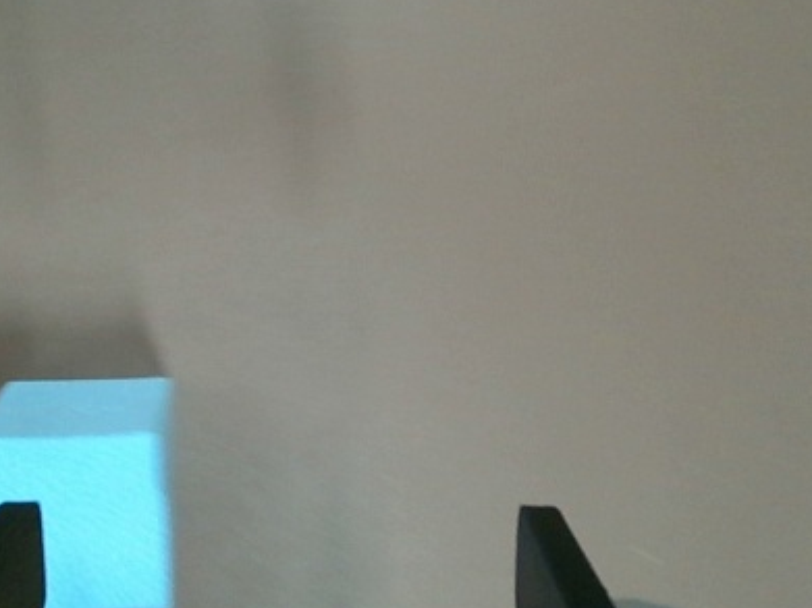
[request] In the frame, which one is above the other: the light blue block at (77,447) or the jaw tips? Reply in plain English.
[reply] In the frame, the light blue block at (77,447) is above the jaw tips.
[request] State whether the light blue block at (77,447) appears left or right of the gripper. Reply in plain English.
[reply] The side of the gripper that the light blue block at (77,447) is on is the left.
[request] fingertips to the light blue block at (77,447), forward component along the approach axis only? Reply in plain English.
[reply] In the gripper's forward direction, the gap from the tips to the light blue block at (77,447) measures 3.0 in.
